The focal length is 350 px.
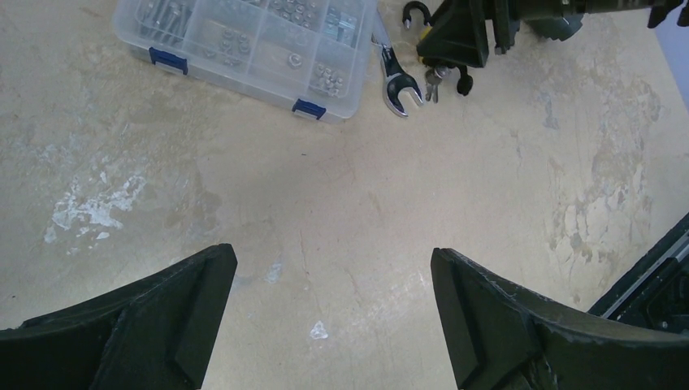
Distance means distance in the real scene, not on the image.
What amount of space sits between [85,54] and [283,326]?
284 millimetres

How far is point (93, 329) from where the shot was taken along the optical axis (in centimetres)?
7.0

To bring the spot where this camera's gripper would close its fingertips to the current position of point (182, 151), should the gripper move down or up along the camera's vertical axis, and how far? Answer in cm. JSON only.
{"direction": "up", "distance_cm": 6.4}

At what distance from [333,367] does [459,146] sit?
0.282 metres

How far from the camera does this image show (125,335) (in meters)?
0.079

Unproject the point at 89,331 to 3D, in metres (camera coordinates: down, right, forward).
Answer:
(0.026, -0.051, 0.068)

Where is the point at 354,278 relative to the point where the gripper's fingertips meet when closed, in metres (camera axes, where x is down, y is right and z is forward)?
(0.057, 0.013, 0.200)

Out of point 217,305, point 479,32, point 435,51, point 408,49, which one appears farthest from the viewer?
point 408,49

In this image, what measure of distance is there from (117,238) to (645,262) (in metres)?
0.688

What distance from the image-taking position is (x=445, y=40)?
359mm

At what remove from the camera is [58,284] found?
0.848 ft

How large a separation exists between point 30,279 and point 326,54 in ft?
0.968

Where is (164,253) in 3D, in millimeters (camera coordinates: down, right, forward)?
(47, -153, 288)

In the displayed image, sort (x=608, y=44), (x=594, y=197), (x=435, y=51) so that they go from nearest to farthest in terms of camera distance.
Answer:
(x=435, y=51), (x=594, y=197), (x=608, y=44)

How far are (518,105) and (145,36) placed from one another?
1.431ft

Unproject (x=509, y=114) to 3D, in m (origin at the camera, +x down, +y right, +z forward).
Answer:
(-0.109, 0.211, 0.460)

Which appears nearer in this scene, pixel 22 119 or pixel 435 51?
pixel 22 119

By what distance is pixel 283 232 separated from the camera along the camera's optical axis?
0.328 metres

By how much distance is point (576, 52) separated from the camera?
1.752 feet

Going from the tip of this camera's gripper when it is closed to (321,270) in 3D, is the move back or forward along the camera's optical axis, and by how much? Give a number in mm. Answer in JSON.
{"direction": "forward", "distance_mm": 188}

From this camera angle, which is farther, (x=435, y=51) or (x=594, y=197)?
(x=594, y=197)

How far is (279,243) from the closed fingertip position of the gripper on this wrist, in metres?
0.187

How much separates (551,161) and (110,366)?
0.529 metres

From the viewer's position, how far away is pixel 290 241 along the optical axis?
32.9 cm

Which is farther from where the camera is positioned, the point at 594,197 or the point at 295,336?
the point at 594,197

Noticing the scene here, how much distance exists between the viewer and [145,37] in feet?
0.876

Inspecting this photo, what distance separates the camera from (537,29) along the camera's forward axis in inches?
19.32
